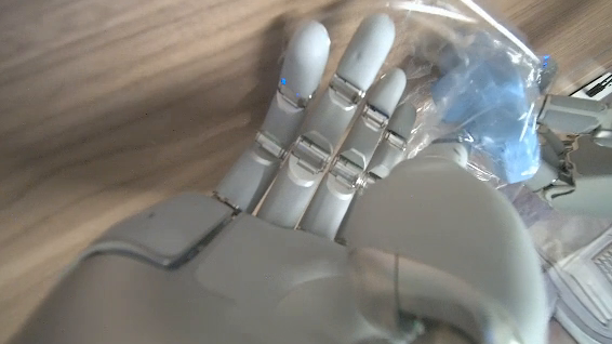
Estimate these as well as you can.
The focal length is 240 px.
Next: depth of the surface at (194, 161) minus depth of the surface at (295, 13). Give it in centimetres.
by 4.3 centimetres
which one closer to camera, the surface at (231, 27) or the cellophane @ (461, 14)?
The surface at (231, 27) is in front.
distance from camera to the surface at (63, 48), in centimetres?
7.3 centimetres from the camera.
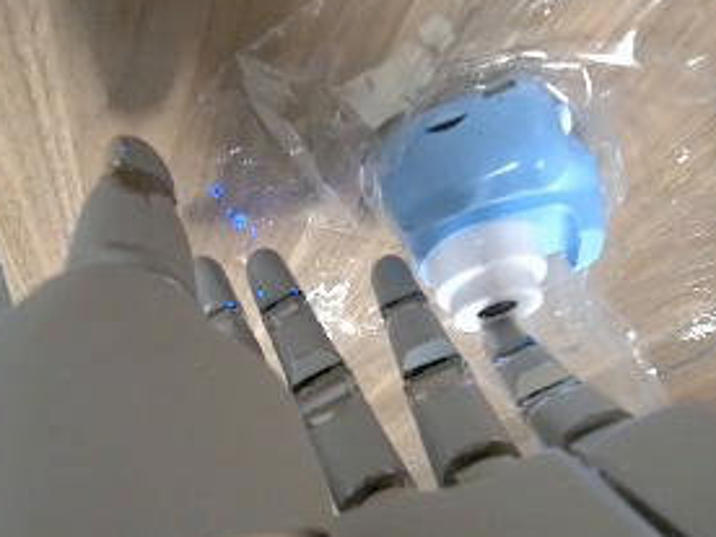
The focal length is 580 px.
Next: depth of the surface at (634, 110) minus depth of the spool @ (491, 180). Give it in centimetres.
by 4.6 centimetres
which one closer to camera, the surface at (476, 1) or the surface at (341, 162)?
The surface at (476, 1) is in front.
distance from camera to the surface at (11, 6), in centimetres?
12.2 centimetres from the camera.
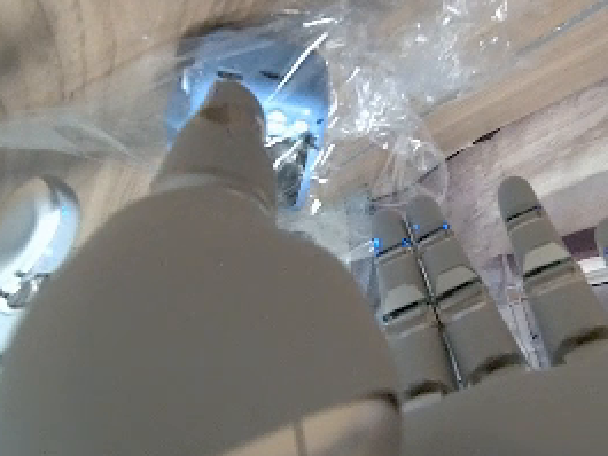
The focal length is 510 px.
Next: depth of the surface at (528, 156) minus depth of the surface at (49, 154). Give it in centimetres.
by 36.5 centimetres
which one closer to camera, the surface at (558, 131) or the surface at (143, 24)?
The surface at (143, 24) is in front.
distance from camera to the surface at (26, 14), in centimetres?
16.8 centimetres from the camera.
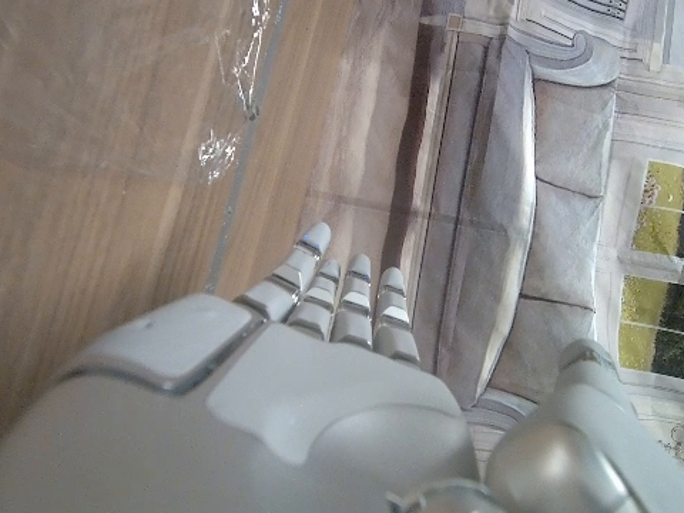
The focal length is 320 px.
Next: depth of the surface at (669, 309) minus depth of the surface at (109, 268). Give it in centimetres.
by 31.6 centimetres
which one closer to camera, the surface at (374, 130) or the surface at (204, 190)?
The surface at (204, 190) is in front.
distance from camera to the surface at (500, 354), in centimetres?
50.7 centimetres from the camera.
